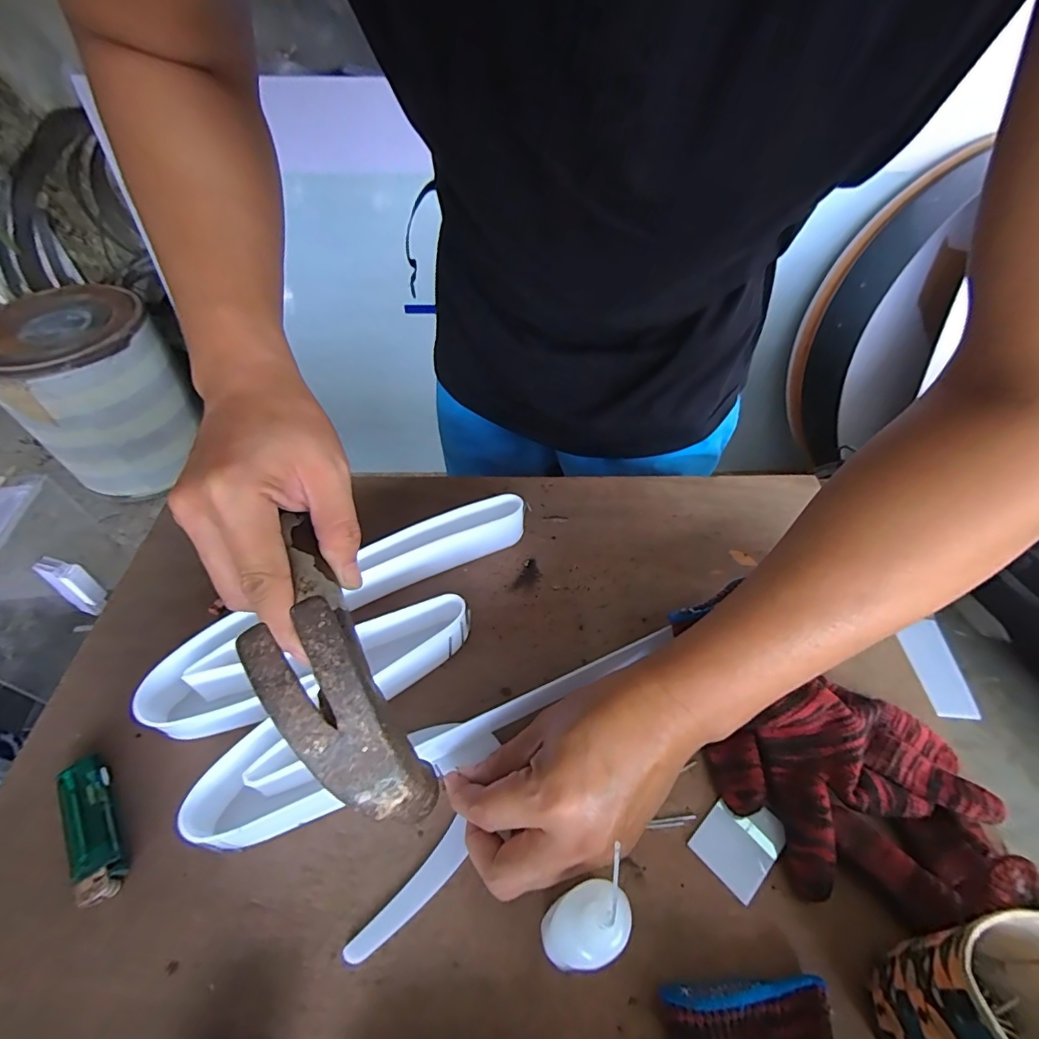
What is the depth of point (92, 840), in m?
0.277
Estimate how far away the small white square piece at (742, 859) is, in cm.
28.7
